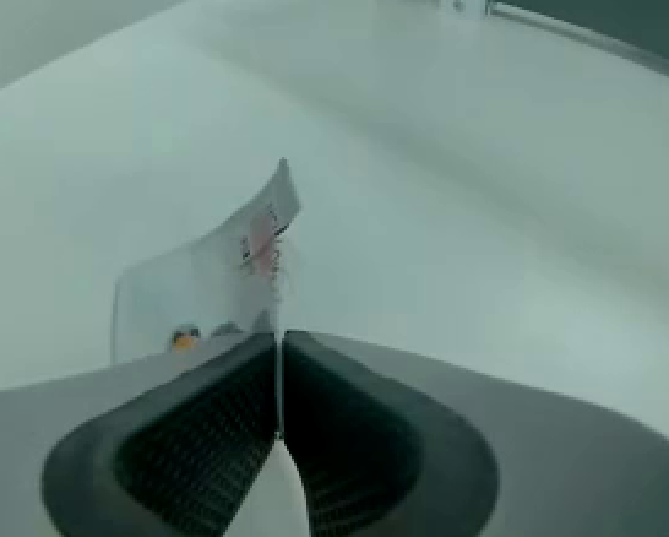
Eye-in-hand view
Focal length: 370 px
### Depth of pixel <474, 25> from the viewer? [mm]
266mm

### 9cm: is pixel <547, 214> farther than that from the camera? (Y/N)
Y

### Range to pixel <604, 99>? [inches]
8.0in

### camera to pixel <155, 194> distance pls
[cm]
17.9cm

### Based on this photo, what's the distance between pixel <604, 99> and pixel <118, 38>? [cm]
45.5cm

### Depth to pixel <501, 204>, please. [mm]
167mm

